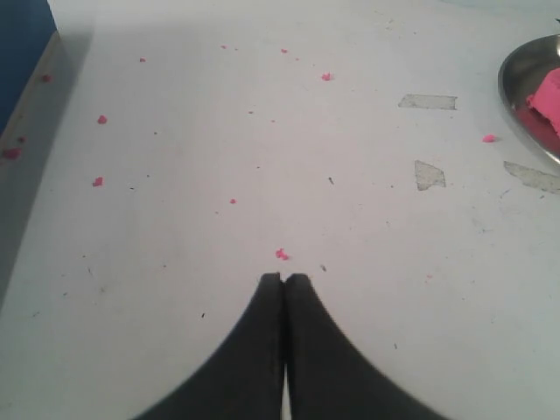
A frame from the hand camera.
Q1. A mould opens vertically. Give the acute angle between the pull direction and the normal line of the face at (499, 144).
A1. about 0 deg

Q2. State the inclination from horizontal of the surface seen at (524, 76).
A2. about 11 deg

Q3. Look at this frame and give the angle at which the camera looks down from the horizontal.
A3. about 49 deg

